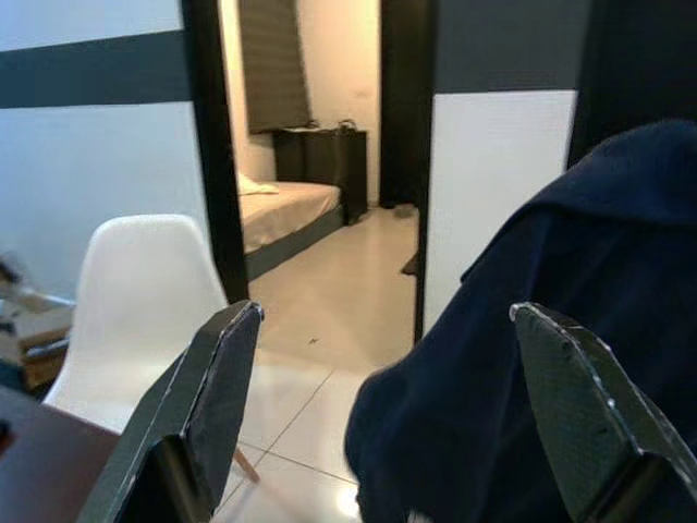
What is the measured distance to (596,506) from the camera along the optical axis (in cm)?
7.5

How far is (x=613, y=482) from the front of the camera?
7.1 centimetres

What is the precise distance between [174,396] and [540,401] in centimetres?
7.4

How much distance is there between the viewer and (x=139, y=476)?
0.063m

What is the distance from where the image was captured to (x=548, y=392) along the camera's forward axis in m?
0.093

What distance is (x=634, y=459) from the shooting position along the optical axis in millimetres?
67

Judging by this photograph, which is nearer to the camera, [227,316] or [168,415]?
[168,415]

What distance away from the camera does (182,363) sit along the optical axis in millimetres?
83

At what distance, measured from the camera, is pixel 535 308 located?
107 mm

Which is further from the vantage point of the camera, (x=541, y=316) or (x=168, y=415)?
(x=541, y=316)

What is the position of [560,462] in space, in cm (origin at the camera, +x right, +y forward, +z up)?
(4.1, 8.6, -4.0)

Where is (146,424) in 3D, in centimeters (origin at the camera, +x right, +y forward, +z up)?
(-3.3, 7.1, -2.7)

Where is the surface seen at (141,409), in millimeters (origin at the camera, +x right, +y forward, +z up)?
(-36, 75, -26)

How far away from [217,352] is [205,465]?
20 millimetres

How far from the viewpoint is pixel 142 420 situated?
2.84 inches

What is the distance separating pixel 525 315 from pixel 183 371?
0.080 meters

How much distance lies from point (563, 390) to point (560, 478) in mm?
17

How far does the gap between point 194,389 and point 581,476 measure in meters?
0.070

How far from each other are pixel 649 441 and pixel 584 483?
1.7 centimetres

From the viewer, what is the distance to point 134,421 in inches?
2.87
